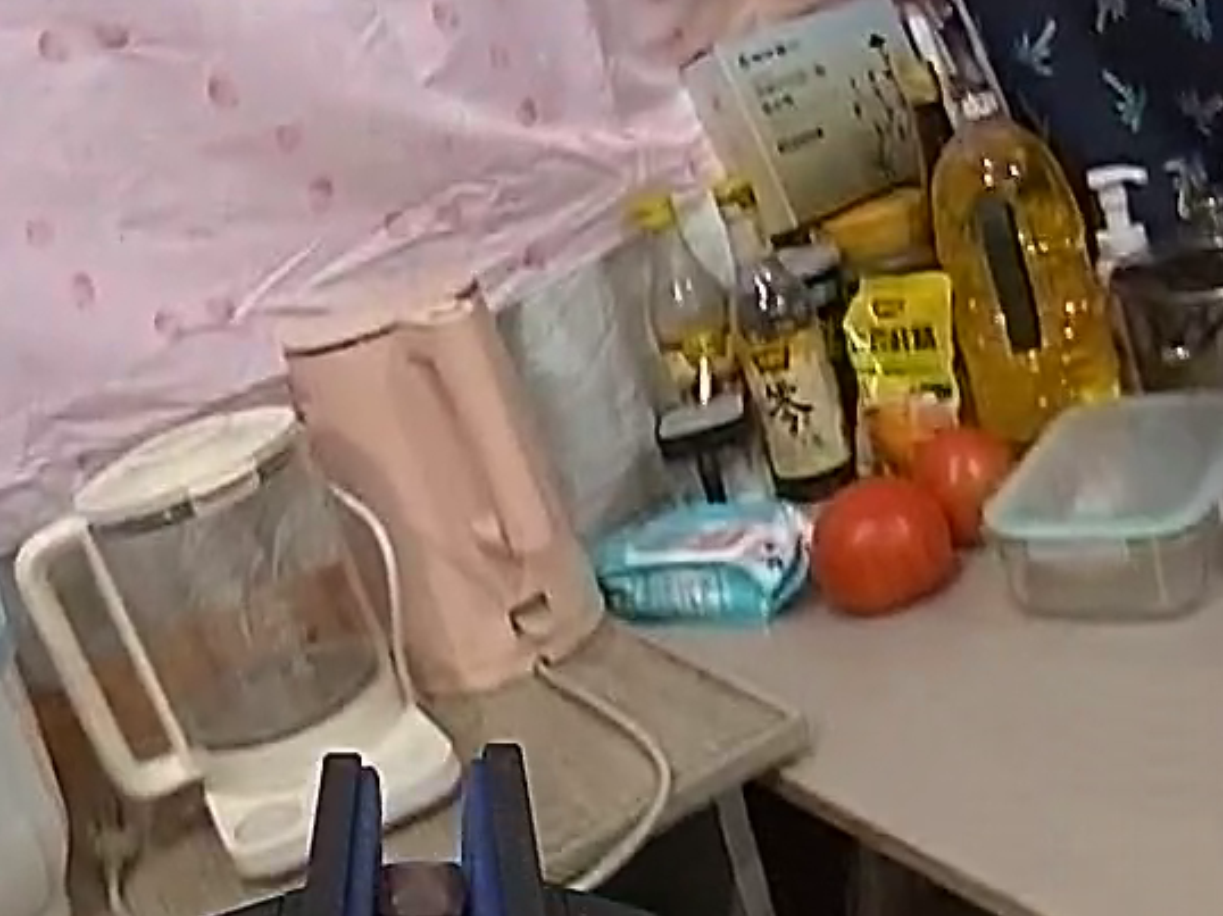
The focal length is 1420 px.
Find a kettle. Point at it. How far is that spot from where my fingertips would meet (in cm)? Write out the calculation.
Where the fingertips would meet: at (439, 844), depth ≈ 12.9 cm
Kettle: at (410, 407), depth ≈ 83.8 cm
Forward = object depth − fingertip depth = 83.8 − 12.9 = 70.9 cm
Right of the fingertips ≈ -1.2 cm
Down from the fingertips ≈ -6.4 cm
Straight-line distance = √(forward² + right² + down²) = √(70.9² + (-1.2)² + (-6.4)²) = 71.2 cm
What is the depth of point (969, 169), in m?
0.87
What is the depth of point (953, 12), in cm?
120.0
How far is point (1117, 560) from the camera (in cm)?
71.2
